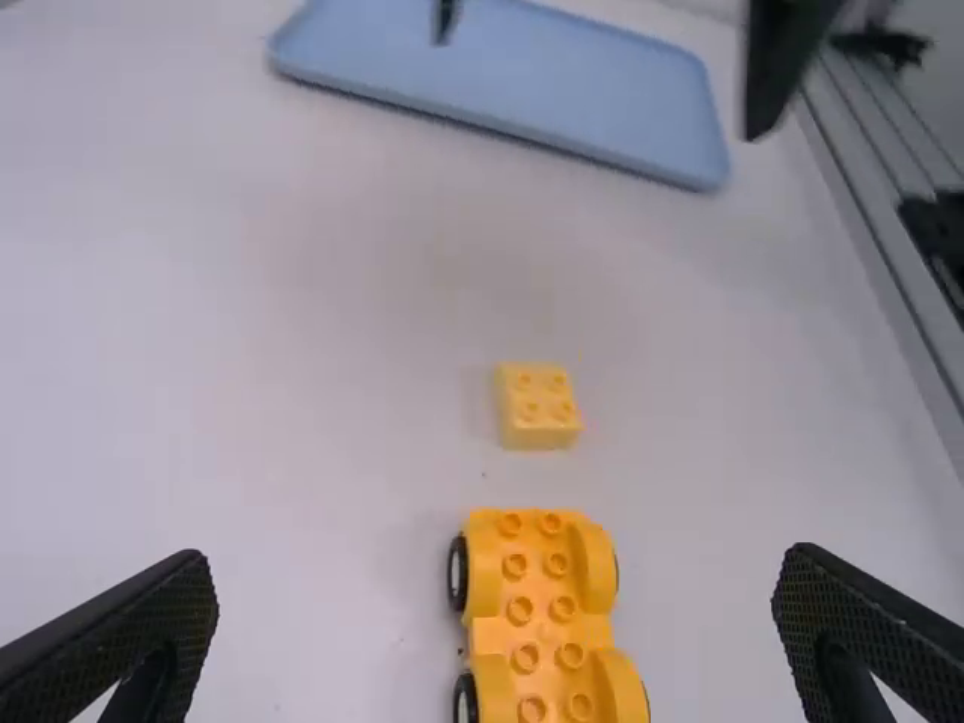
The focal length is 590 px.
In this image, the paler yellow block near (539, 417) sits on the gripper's right.
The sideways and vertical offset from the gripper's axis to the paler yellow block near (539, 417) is 2cm to the right and 7cm down.
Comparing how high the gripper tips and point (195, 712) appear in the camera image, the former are higher.
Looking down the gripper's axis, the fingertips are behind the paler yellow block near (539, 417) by 16cm.
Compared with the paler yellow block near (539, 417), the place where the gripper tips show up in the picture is lower.
